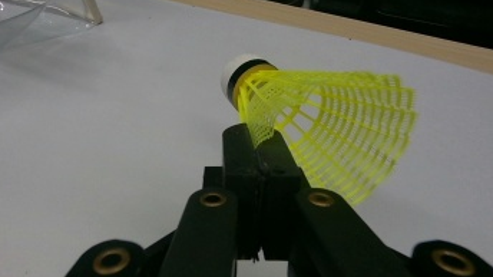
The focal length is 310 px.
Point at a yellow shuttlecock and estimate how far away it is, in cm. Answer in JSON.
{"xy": [343, 114], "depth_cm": 13.7}
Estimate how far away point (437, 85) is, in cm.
29.7
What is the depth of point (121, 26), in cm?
37.0
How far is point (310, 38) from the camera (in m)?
0.348
